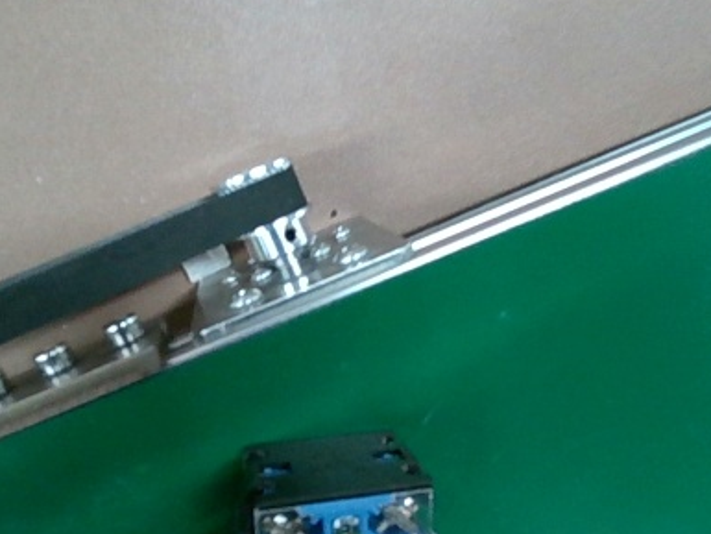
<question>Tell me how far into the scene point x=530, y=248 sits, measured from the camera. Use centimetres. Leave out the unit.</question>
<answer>15.2</answer>
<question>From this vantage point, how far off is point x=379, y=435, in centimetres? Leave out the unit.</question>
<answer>15.0</answer>
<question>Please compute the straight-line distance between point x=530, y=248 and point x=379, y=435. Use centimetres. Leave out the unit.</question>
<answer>5.1</answer>
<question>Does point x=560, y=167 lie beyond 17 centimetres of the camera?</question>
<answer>yes</answer>
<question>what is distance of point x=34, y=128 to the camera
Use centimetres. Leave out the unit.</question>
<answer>19.4</answer>
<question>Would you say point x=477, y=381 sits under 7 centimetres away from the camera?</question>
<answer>no</answer>
